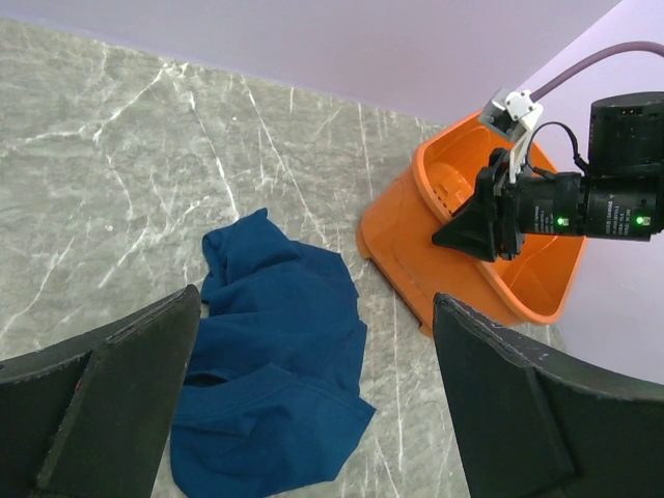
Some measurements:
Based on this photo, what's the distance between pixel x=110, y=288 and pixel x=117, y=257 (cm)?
~3.5 cm
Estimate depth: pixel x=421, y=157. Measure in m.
~0.486 m
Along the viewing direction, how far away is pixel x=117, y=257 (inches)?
~16.2 in
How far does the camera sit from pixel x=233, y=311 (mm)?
~401 mm
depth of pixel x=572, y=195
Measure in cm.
~35.5 cm
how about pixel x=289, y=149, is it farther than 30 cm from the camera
yes
